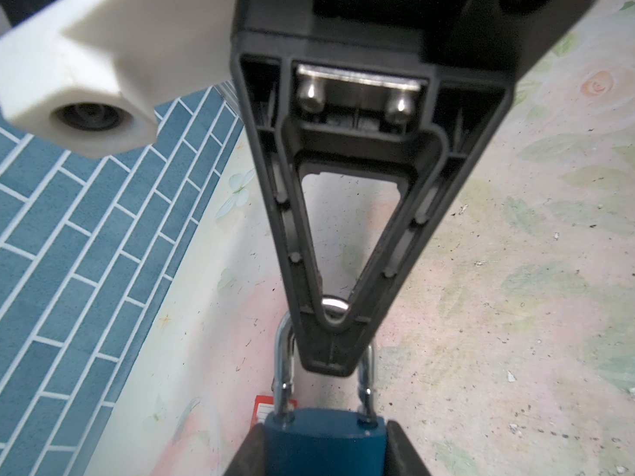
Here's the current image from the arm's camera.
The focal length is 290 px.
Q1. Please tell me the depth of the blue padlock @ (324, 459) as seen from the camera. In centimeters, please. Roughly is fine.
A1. about 8cm

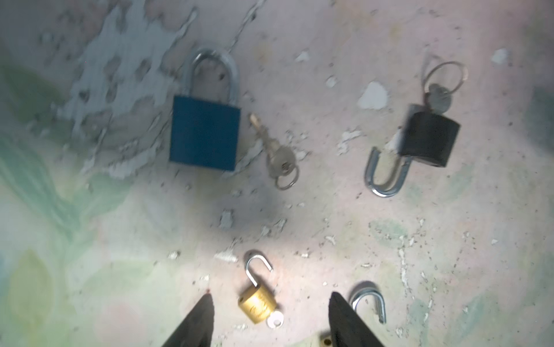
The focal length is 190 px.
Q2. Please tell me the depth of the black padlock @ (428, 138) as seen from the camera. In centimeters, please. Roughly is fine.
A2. about 13cm

